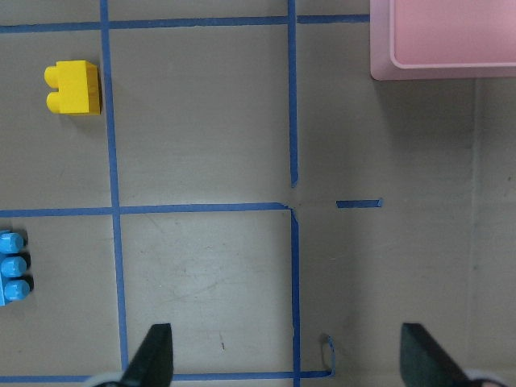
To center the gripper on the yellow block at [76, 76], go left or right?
Left

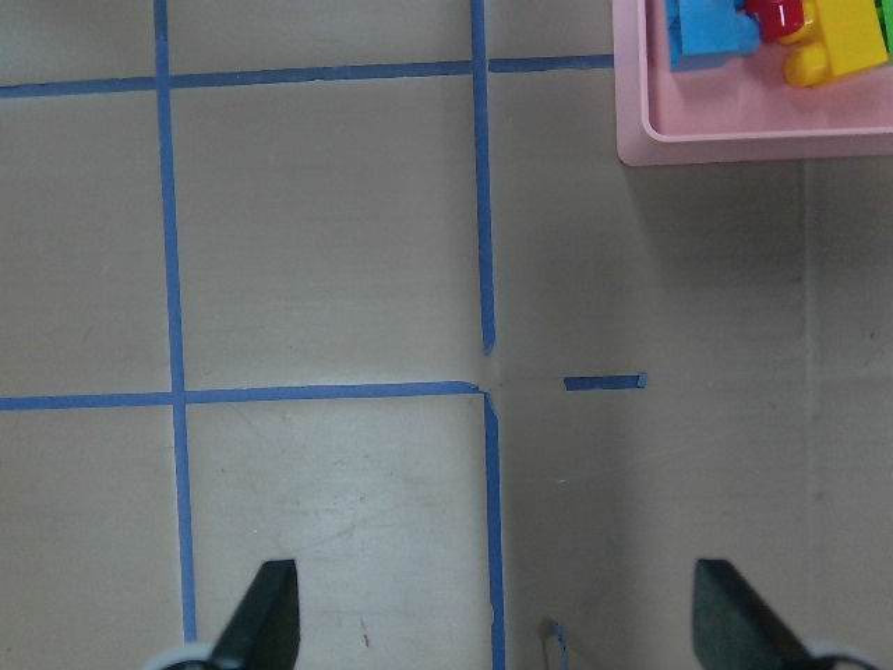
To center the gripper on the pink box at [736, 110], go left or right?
Right

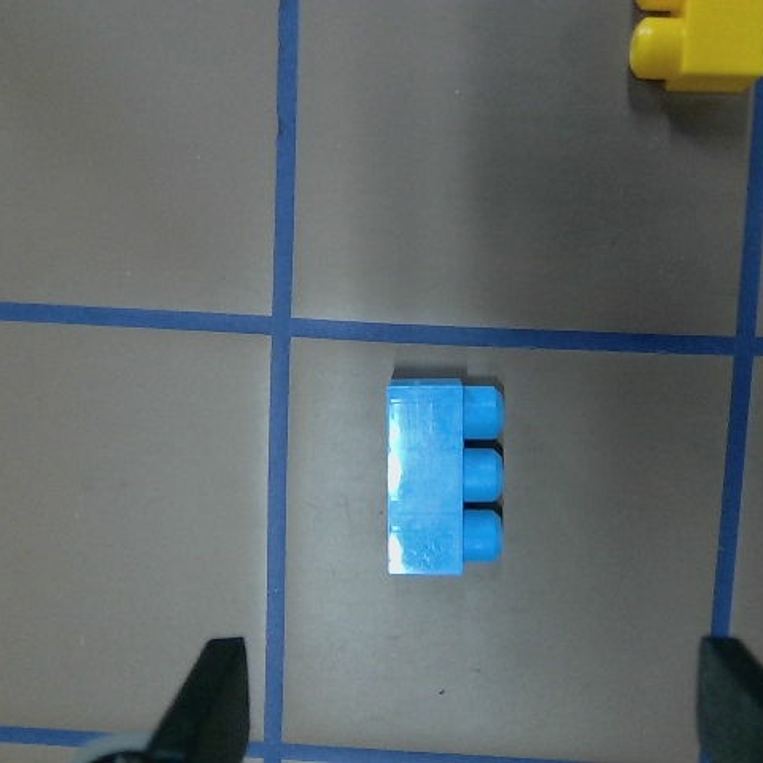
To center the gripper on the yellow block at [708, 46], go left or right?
Right

